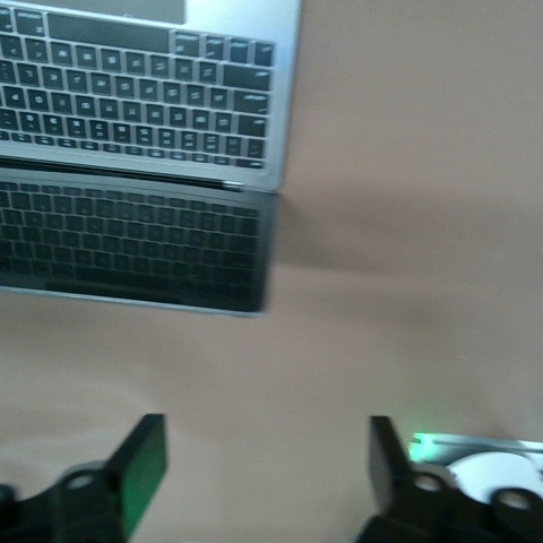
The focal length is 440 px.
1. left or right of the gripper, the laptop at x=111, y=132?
left
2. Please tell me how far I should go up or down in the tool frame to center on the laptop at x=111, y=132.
15.5 centimeters up
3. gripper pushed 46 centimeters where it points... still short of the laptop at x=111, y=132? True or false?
false
